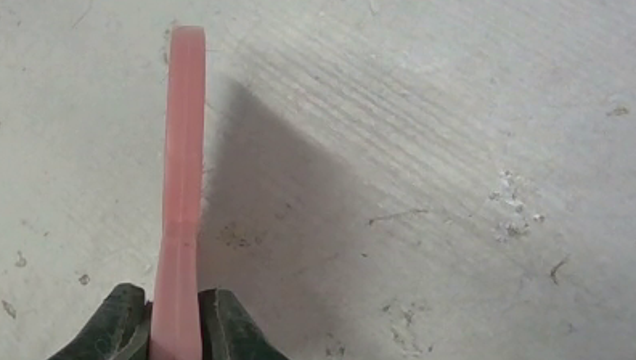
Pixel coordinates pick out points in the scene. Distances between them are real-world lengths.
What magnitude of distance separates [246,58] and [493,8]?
0.097 meters

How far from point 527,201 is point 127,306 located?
0.177 meters

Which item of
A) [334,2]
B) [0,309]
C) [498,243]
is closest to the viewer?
[498,243]

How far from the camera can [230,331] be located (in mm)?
111

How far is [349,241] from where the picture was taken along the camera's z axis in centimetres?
27.7

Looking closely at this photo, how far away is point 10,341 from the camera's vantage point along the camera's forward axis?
0.309 m

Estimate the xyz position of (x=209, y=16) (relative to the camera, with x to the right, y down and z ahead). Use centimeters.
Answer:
(-4.8, -7.1, 30.7)

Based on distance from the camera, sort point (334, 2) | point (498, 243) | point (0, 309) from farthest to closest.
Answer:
1. point (0, 309)
2. point (334, 2)
3. point (498, 243)

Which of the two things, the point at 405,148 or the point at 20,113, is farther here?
the point at 20,113

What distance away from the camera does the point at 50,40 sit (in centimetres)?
32.7

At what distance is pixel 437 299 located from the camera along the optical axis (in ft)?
0.870

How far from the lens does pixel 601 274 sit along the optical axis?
254mm

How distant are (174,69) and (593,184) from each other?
0.154 meters

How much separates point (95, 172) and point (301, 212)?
10.0 cm

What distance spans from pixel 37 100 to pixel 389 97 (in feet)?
0.551

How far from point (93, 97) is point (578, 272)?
0.700 ft

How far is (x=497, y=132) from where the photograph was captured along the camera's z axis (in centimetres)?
27.0

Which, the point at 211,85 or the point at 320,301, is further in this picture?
the point at 211,85

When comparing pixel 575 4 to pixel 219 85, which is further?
pixel 219 85

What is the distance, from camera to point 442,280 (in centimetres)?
26.6

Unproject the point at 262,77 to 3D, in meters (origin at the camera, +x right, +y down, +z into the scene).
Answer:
(-0.024, -0.043, 0.296)

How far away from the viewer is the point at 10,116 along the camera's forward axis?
0.327 metres

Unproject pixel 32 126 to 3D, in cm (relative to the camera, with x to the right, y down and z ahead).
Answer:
(-13.8, -2.7, 32.3)
